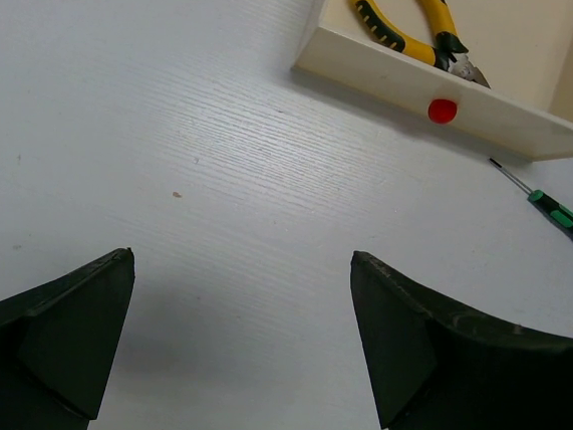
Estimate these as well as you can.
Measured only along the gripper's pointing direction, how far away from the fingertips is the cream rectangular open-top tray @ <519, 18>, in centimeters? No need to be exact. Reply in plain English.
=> Along the tool axis, the cream rectangular open-top tray @ <519, 18> sits beyond the tool tip by 25 cm.
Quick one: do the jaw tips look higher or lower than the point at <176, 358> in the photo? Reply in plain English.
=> The jaw tips are higher in the photo.
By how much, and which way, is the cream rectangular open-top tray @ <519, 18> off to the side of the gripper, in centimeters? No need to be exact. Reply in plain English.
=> Measured left/right from the fingertips, the cream rectangular open-top tray @ <519, 18> sits 22 cm to the right.
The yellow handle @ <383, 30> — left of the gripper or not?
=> no
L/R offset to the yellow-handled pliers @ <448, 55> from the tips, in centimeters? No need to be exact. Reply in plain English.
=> The left/right displacement of the yellow-handled pliers @ <448, 55> relative to the tool tip is 16 cm to the right.
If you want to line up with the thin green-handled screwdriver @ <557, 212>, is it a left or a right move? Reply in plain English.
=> For alignment with the thin green-handled screwdriver @ <557, 212>, the direction of travel is right.
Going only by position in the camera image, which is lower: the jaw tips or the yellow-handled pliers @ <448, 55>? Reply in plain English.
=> In the camera image, the jaw tips appear lower than the yellow-handled pliers @ <448, 55>.
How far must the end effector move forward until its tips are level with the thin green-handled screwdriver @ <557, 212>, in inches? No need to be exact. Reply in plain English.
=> In the pointing direction, the distance still to close between the jaws and the thin green-handled screwdriver @ <557, 212> is 5 in.
